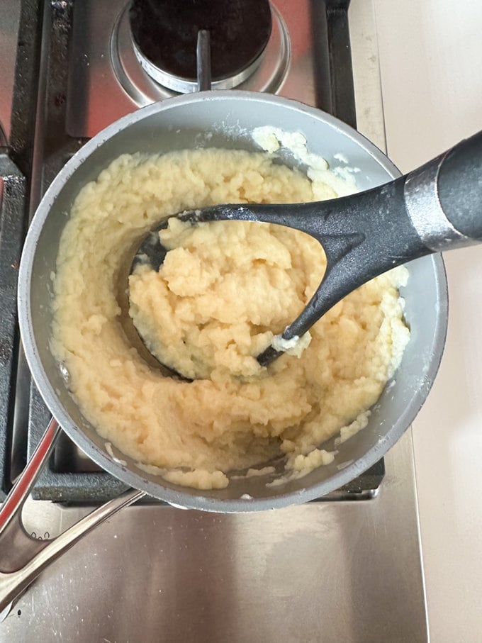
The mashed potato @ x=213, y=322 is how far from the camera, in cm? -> It's about 44.5 centimeters away.
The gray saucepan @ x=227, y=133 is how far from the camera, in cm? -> It's about 42.2 centimeters away.
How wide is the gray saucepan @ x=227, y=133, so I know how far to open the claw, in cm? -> It measures about 19.9 centimeters.
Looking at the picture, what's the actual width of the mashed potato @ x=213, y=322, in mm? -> I'd put it at 180 millimeters.
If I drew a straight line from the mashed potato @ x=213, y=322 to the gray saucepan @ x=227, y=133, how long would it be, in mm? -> Around 98 millimeters.
